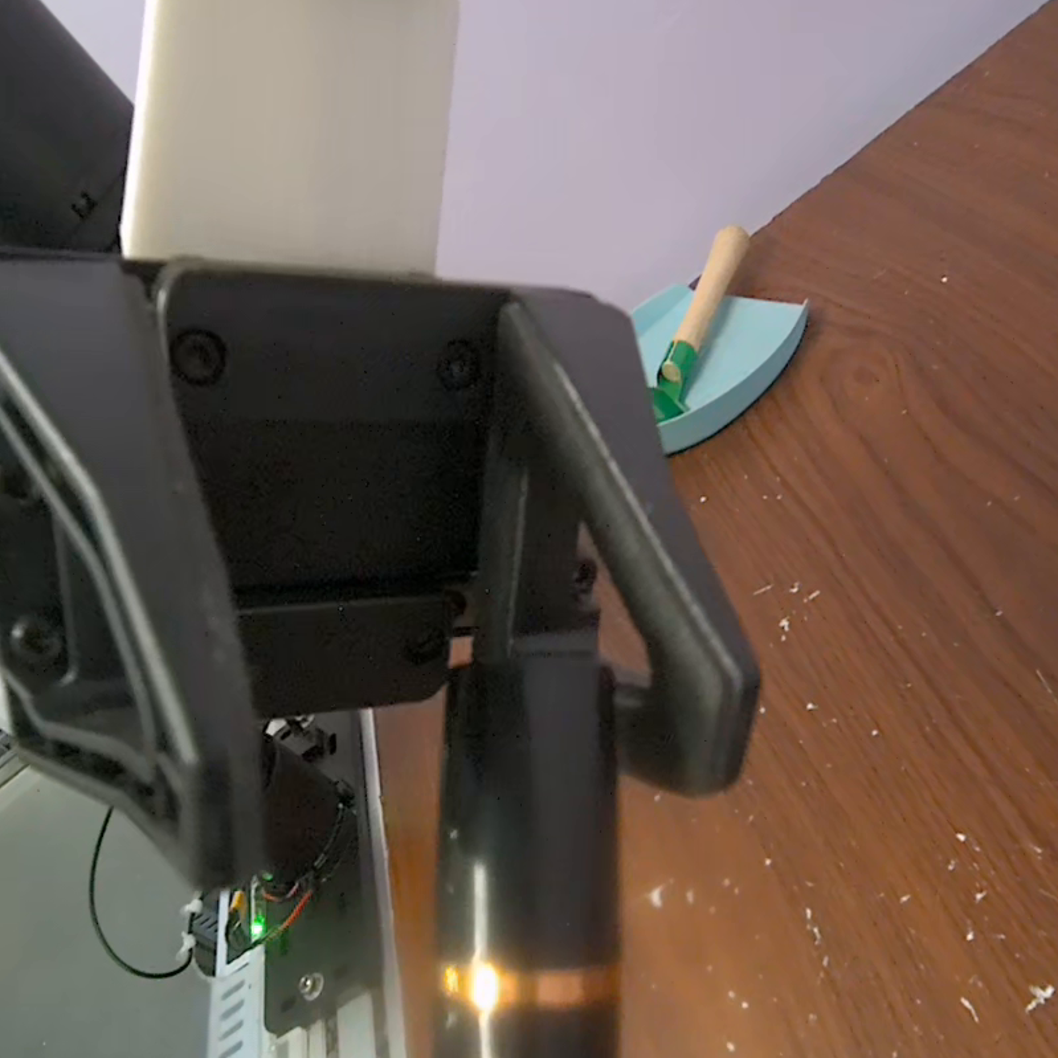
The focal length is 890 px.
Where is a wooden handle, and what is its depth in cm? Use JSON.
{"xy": [728, 246], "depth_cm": 56.5}
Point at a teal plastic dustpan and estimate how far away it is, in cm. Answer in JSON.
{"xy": [755, 335], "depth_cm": 53.1}
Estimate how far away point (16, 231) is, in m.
0.179
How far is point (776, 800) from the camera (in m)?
0.362
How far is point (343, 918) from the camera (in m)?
0.467
